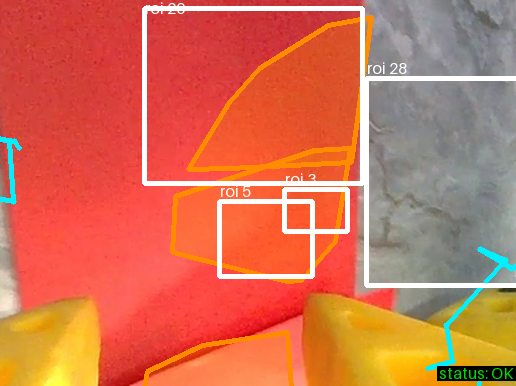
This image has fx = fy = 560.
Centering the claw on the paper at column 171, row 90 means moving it one centimetre to the left and three centimetres up.
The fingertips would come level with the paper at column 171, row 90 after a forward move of four centimetres.
